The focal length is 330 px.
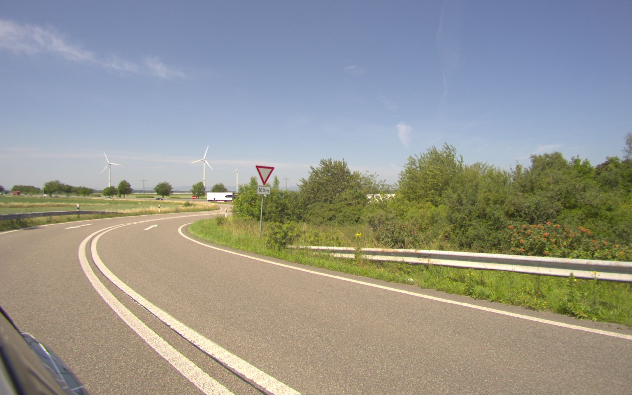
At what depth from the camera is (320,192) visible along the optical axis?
4071 centimetres

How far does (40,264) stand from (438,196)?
3527cm

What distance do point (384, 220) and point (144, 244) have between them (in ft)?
43.6

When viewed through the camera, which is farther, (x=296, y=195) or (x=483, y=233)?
(x=296, y=195)

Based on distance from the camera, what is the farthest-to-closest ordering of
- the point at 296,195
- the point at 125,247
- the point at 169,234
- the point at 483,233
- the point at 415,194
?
the point at 296,195, the point at 415,194, the point at 169,234, the point at 483,233, the point at 125,247

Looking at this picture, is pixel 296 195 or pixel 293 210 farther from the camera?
pixel 296 195

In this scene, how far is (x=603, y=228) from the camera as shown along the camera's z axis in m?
13.6

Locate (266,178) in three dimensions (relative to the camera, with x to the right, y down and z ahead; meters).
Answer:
(-1.73, -0.66, 12.61)

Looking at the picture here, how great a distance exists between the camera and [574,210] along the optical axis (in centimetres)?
1548

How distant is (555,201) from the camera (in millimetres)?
15860

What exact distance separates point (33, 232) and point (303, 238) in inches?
594

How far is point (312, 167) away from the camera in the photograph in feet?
141

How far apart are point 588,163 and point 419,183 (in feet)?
130

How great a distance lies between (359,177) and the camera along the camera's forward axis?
1543 inches

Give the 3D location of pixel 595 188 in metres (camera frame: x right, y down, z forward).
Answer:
(12.85, -0.33, 14.85)

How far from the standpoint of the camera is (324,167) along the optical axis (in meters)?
43.4

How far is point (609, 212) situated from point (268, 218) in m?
25.7

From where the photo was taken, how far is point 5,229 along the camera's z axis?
16.9m

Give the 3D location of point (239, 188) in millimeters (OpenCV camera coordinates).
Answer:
(-7722, -813, 35301)

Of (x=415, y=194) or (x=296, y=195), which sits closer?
(x=415, y=194)

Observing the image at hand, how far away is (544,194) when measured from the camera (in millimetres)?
14464

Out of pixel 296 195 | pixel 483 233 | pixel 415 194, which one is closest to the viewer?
pixel 483 233

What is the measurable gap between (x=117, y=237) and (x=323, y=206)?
25.7 meters
